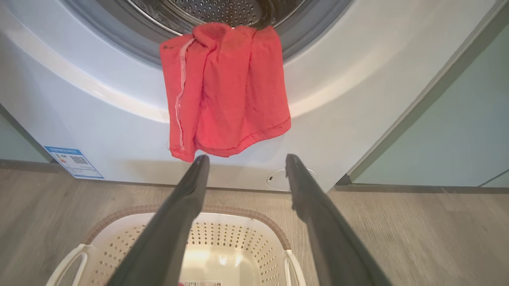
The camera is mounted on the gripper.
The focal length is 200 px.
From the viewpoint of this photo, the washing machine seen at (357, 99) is 267 mm away.
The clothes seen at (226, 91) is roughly 151 mm across.
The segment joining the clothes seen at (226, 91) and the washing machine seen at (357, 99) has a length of 177 mm.
